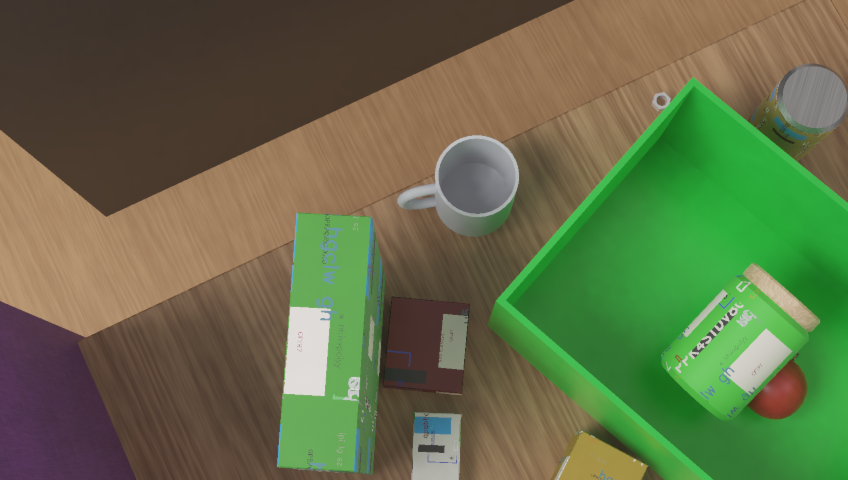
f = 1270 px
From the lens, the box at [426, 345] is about 1202 millimetres away.
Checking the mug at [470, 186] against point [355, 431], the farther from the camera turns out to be the mug at [470, 186].
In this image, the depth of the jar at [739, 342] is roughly 1099 millimetres.
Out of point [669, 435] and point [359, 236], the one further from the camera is point [669, 435].
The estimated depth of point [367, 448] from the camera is 1081 millimetres.
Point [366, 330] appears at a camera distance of 969 millimetres.
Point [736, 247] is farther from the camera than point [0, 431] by 373 millimetres.
